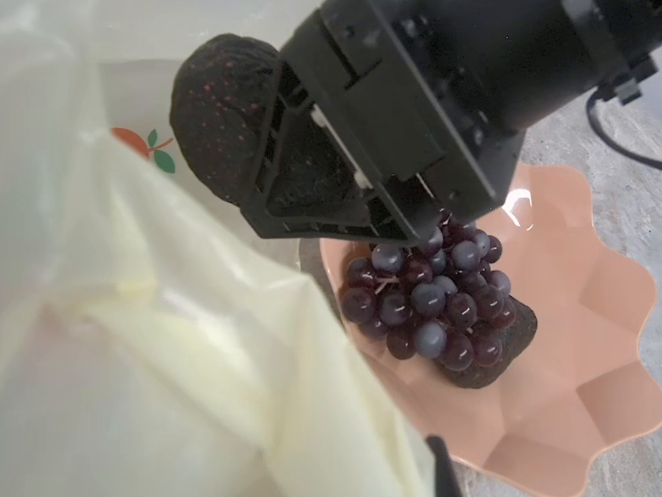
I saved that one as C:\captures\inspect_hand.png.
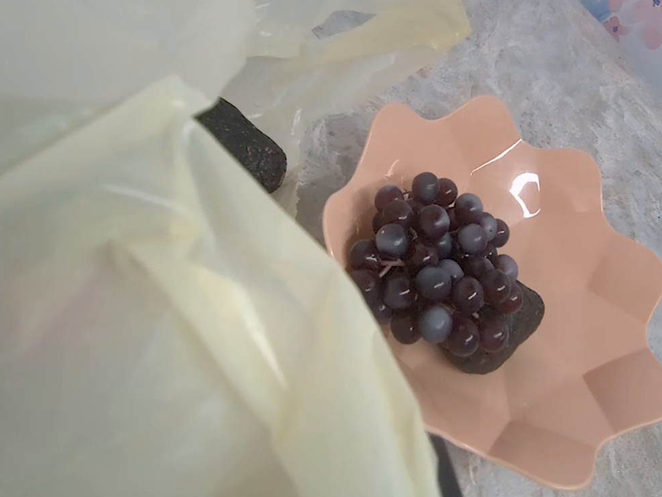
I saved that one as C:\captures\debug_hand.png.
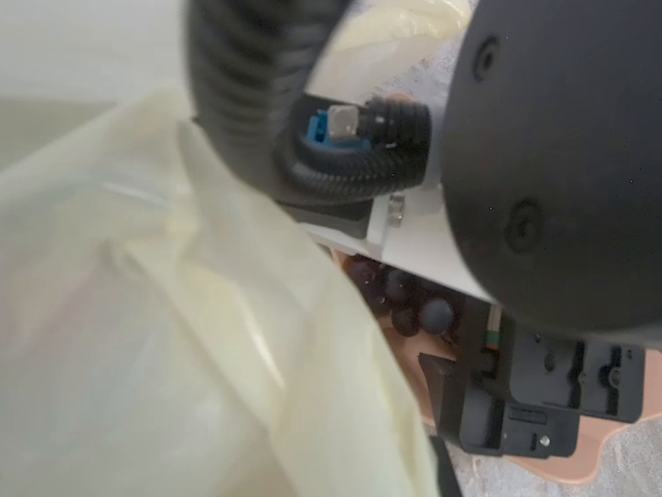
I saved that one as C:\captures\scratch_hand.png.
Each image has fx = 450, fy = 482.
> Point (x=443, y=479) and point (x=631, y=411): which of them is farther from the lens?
point (x=631, y=411)
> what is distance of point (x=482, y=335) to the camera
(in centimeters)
15.2
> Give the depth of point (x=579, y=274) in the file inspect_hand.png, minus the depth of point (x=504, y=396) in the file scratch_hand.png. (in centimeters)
20.9
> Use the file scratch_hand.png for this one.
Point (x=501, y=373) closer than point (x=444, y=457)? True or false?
False
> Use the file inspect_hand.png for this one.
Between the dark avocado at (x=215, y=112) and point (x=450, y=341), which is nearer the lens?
dark avocado at (x=215, y=112)
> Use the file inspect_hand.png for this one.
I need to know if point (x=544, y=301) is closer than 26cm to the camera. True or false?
False
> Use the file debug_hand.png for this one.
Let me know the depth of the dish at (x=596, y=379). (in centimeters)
29.1
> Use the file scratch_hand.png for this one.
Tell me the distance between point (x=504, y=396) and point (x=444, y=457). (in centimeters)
7.3
